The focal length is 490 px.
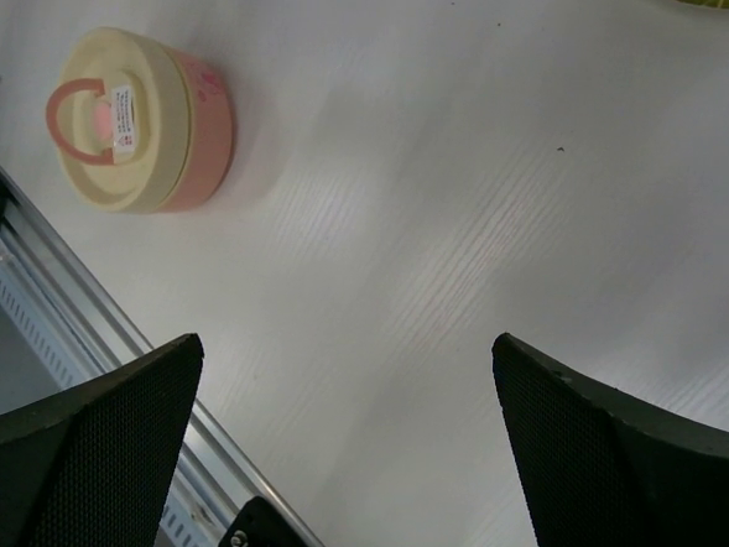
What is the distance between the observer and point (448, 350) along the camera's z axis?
0.904ft

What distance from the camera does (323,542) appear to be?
1.096 ft

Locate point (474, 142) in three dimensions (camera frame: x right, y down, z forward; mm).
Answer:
(58, -69, 258)

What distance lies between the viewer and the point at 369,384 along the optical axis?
0.30 meters

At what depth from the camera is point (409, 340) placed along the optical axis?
287 millimetres

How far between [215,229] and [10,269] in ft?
1.01

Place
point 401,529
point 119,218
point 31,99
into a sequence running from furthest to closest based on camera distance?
point 31,99, point 119,218, point 401,529

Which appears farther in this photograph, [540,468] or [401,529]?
[401,529]

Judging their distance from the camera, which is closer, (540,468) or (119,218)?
(540,468)

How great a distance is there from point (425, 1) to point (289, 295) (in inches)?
7.64

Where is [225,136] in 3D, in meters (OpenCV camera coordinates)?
(-0.094, -0.093, 0.329)

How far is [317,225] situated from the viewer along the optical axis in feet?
1.02

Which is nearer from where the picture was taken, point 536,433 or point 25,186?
point 536,433

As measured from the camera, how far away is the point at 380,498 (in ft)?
1.01

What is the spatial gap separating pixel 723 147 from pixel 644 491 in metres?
0.19

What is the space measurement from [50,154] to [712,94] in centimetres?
51.6

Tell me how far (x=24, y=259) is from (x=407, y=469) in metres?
0.45

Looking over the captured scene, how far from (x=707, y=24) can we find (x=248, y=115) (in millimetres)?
257

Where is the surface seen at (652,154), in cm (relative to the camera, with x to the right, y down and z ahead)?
(13.0, -5.4, 21.9)

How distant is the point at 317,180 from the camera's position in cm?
30.9

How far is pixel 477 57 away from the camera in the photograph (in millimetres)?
253

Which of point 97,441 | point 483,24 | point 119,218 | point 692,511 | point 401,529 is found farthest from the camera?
point 119,218

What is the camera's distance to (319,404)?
1.064 feet
